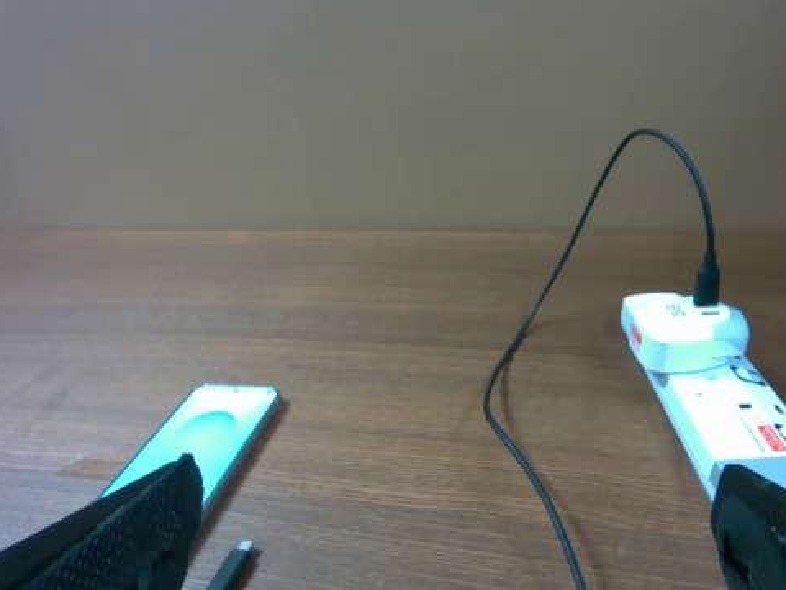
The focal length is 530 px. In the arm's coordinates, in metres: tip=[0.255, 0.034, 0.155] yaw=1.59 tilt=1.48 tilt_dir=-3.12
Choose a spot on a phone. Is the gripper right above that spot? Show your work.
Phone: pixel (218, 420)
Where the gripper would land: below the picture
Error right in the picture ≈ -0.169 m
Error up in the picture ≈ 0.200 m
Picture right, in the arm's axes = (cos(yaw), sin(yaw)) = (cos(1.59), sin(1.59)) = (-0.019, 1.000)
Picture up, in the arm's axes = (-sin(yaw), cos(yaw)) = (-1.000, -0.019)
Move = error right × picture right + error up × picture up = -0.169 × (-0.019, 1.000) + 0.200 × (-1.000, -0.019) = (-0.197, -0.173) m
Target = tip + move = (0.255, 0.034) + (-0.197, -0.173) = (0.058, -0.139) m
Distance to move = √((-0.197)² + (-0.173)²) = 0.262 m
Lined up (within 0.02 m)? 0.262 ≥ 0.02, so no
